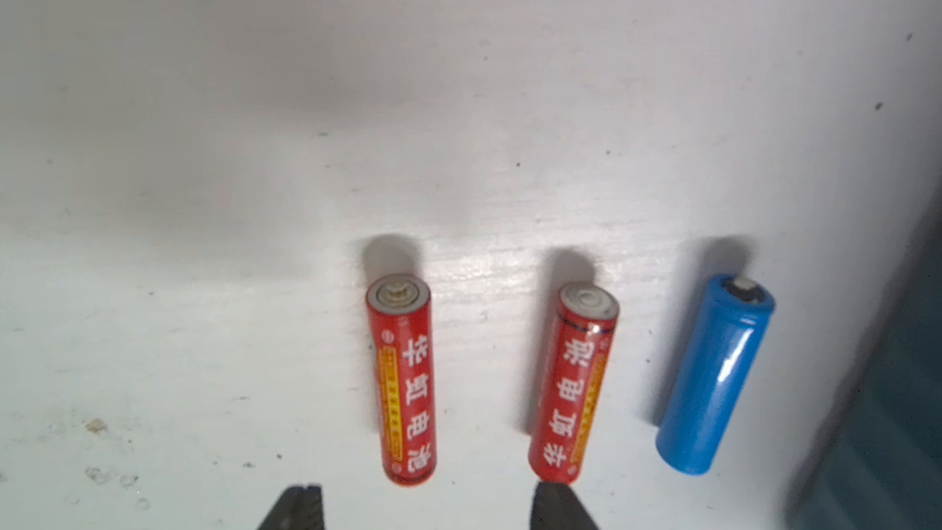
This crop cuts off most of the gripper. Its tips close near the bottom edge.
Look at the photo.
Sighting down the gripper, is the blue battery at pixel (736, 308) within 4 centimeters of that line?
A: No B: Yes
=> A: No
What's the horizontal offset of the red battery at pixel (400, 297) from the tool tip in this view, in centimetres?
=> Left by 0.7 centimeters.
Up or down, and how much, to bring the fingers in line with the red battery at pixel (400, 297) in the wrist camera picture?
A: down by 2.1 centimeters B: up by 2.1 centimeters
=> B: up by 2.1 centimeters
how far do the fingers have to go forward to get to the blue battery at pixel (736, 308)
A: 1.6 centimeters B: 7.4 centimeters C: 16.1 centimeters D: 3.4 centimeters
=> D: 3.4 centimeters
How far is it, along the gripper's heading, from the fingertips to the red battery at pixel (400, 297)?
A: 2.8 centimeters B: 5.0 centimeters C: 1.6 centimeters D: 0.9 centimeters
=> A: 2.8 centimeters
